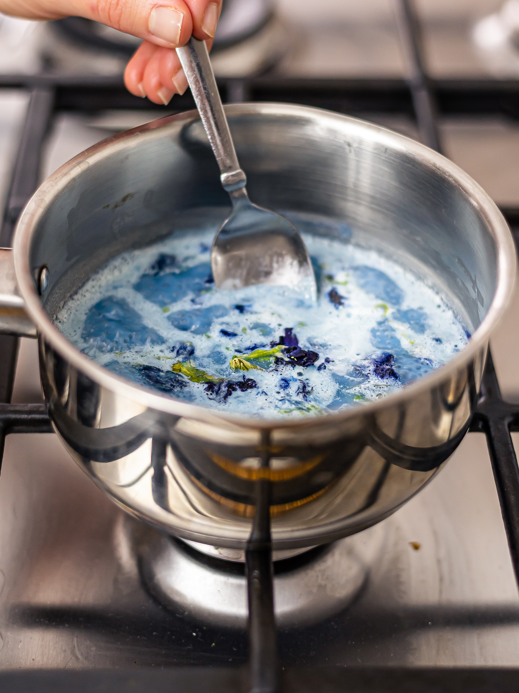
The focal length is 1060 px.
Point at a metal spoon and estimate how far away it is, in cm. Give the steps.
Location: (247, 221)
Opposite edges: (187, 44), (274, 283)
Size in pixels = sqrt((274 - 187)^2 + (283 - 44)^2) = 254 px
Physical size: about 9.4 cm
Depth = focal length * physical size / size in pixels = 1060 * 9.4 / 254 = 39.2 cm
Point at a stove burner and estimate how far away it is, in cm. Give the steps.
Location: (226, 578)
Opposite edges: (141, 574), (365, 578)
Size in pixels = sqrt((365 - 141)^2 + (578 - 574)^2) = 224 px
Physical size: about 7.1 cm
Depth = focal length * physical size / size in pixels = 1060 * 7.1 / 224 = 33.6 cm
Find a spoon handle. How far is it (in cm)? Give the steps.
Location: (211, 111)
Opposite edges: (189, 40), (236, 188)
Size in pixels = sqrt((236 - 189)^2 + (188 - 40)^2) = 155 px
Physical size: about 5.2 cm
Depth = focal length * physical size / size in pixels = 1060 * 5.2 / 155 = 35.6 cm
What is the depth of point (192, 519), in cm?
29.9
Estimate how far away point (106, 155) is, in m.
0.354
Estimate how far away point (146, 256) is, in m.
0.408
